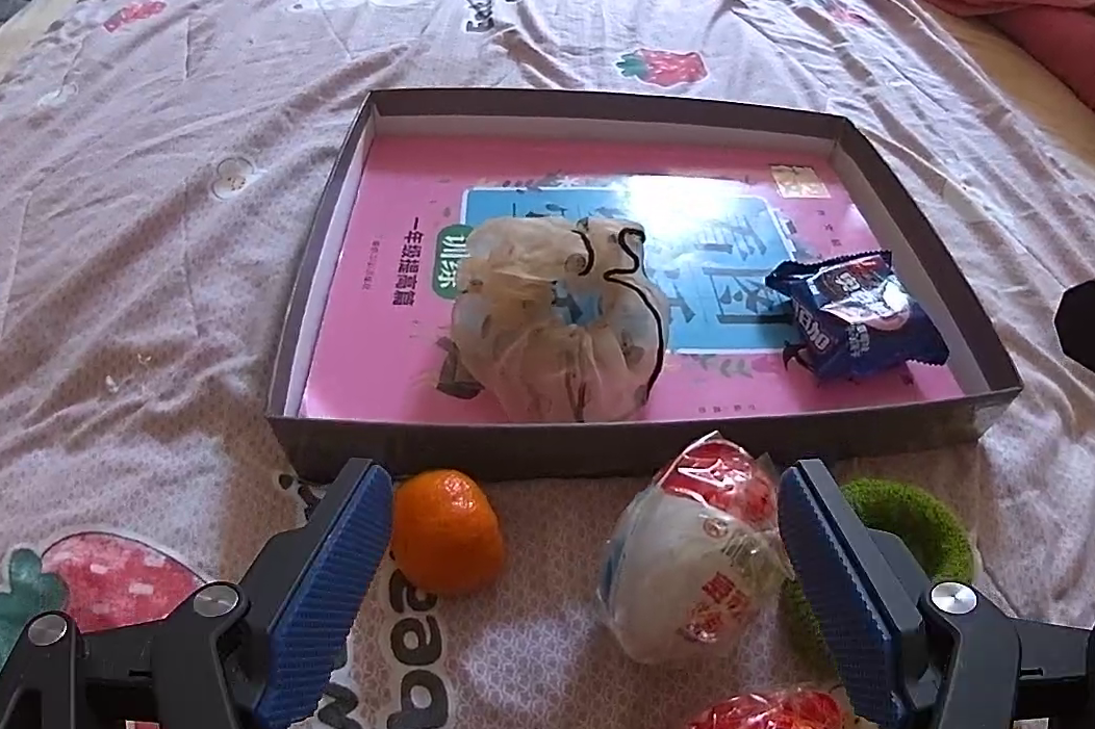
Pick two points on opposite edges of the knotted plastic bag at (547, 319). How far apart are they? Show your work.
Physical span ~ 8.1 cm
Opposite edges: (452, 319), (667, 319)
Apparent span = 667 - 452 = 215 px
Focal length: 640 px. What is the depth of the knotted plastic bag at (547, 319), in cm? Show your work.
Distance = focal length * physical span / apparent span = 640 * 8.1 / 215 = 24.1 cm
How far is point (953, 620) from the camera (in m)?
0.07
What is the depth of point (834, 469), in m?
0.24
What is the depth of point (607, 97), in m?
0.37
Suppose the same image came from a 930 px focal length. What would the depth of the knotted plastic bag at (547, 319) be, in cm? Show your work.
Distance = focal length * physical span / apparent span = 930 * 8.1 / 215 = 35.0 cm
